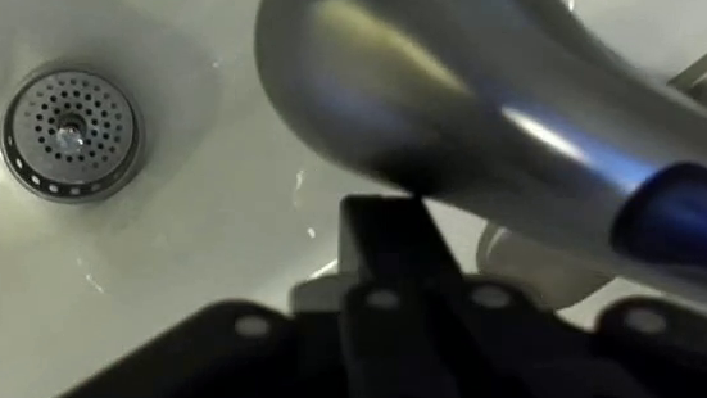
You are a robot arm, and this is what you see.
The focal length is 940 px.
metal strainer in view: yes
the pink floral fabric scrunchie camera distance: pink floral fabric scrunchie not found
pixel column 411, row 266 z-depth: 144 mm
